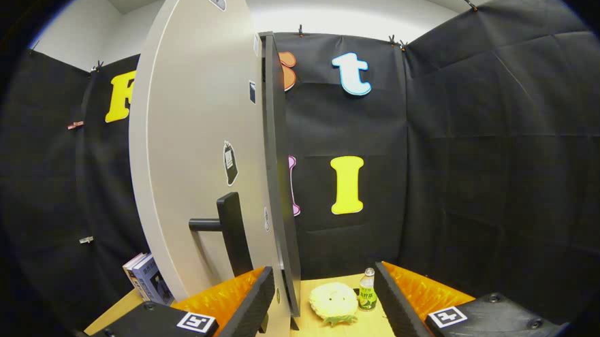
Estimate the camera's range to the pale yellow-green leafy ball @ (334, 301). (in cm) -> 55.4 centimeters
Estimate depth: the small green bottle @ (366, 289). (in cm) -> 56.2 centimeters
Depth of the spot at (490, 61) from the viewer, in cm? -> 48.3 centimeters
